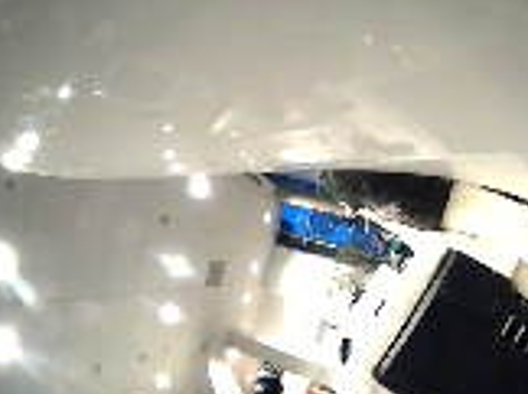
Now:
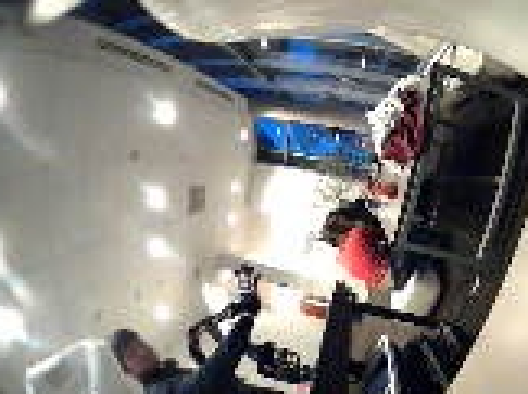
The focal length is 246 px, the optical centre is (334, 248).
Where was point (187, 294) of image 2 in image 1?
[192, 366]
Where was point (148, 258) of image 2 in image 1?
[159, 323]
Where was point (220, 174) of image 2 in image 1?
[241, 252]
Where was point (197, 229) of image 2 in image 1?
[212, 303]
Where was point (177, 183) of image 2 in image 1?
[199, 255]
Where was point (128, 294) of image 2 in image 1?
[134, 355]
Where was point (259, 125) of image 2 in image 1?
[283, 210]
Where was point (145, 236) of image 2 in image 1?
[160, 300]
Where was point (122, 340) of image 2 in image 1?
out of view
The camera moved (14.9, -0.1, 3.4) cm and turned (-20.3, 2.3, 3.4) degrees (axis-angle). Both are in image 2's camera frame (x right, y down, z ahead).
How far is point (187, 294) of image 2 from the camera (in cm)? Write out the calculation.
In image 1: (192, 366)
Lens distortion: too large to triangulate
Depth by eye ≈ 461.8 cm
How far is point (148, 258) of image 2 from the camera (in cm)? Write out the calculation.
In image 1: (159, 323)
Lens distortion: too large to triangulate
Depth by eye ≈ 357.4 cm
